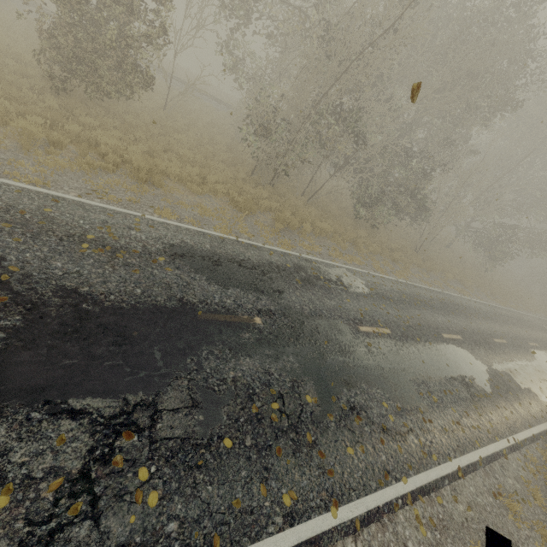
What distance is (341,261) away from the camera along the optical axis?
12414mm

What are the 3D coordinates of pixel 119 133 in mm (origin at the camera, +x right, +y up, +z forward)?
(-5896, 5341, 10453)

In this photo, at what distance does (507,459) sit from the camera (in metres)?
7.22

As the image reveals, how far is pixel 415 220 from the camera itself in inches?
823

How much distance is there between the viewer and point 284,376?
18.0 feet

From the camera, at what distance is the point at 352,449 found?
502 centimetres

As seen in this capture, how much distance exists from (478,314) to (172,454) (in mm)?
17797

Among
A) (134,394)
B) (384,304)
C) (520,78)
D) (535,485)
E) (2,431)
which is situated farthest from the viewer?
(520,78)

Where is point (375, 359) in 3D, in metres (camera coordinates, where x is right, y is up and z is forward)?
(2.78, -2.34, 7.45)

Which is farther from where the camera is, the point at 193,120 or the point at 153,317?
the point at 193,120

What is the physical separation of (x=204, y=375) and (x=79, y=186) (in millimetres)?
6419

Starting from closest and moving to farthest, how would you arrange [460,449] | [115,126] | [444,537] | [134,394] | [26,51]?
[134,394]
[444,537]
[460,449]
[115,126]
[26,51]

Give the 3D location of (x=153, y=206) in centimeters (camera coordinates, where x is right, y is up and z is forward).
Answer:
(-367, 205, 836)

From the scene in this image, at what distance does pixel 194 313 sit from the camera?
560cm

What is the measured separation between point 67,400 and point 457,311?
1629cm

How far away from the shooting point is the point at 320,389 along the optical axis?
5.72 metres

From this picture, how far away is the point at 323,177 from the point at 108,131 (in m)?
19.7

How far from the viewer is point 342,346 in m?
7.16

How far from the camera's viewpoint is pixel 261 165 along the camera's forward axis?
13500 millimetres

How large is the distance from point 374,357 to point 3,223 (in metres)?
8.76

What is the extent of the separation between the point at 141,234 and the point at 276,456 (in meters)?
5.67

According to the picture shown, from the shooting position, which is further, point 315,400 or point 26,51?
point 26,51

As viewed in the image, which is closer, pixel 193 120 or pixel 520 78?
pixel 520 78
